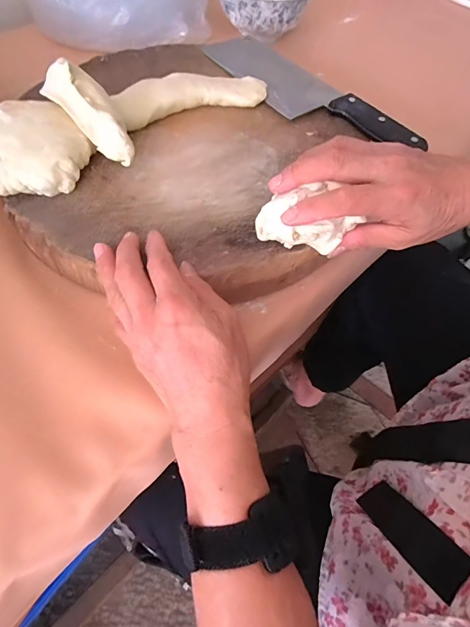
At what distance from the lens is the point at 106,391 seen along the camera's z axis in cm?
26.0

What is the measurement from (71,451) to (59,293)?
0.421ft

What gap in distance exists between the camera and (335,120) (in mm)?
385

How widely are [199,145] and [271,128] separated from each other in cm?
7.9

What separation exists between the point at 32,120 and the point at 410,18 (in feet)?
2.307

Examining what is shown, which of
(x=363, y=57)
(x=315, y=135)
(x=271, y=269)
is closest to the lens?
(x=271, y=269)

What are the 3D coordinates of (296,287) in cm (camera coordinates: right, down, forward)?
(5.3, -2.2, 31.9)

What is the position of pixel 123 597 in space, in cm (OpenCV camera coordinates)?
(-23.3, 59.3, 76.3)

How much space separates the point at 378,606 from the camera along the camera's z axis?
0.818ft

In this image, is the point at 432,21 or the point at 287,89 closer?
the point at 287,89

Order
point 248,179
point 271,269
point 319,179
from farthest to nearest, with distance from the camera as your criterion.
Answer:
1. point 248,179
2. point 271,269
3. point 319,179

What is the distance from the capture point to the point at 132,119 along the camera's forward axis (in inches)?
13.68

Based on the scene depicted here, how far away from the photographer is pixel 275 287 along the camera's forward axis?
31.5 cm

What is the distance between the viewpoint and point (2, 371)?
0.858 ft

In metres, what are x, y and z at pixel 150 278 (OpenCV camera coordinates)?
(-0.055, -0.023, 0.240)

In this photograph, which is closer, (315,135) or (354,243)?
(354,243)

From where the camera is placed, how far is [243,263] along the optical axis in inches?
11.03

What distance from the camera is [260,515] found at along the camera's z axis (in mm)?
211

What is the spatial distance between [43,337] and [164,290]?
4.58 inches

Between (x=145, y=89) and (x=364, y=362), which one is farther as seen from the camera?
(x=364, y=362)

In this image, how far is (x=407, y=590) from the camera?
0.744 feet

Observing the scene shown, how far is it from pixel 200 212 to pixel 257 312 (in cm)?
9.6

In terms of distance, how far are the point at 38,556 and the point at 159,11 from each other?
0.601 meters
